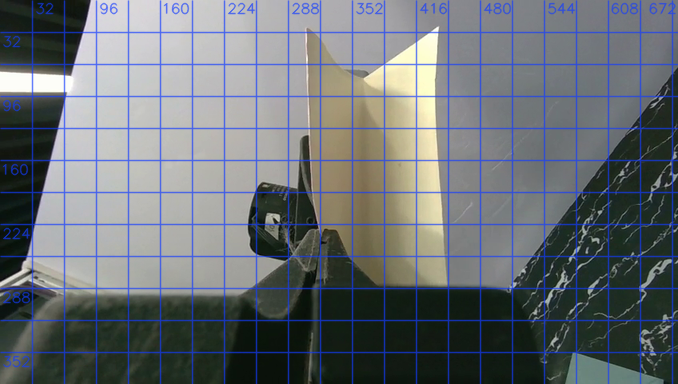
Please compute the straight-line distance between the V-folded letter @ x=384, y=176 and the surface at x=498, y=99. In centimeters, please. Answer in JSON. {"answer_cm": 54}
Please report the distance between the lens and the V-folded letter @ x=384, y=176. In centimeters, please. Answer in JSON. {"answer_cm": 18}
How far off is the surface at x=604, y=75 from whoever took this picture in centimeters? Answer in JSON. {"answer_cm": 60}
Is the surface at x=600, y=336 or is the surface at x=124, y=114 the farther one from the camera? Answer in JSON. {"answer": "surface at x=124, y=114"}
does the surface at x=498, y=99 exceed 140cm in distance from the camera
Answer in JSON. {"answer": false}
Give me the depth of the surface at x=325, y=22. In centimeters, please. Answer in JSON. {"answer_cm": 60}
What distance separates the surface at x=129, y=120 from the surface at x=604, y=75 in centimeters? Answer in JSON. {"answer_cm": 88}
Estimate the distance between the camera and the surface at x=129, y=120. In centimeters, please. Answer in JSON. {"answer_cm": 68}
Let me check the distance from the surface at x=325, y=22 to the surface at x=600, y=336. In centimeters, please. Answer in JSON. {"answer_cm": 63}
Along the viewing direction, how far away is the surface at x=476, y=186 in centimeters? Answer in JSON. {"answer_cm": 67}
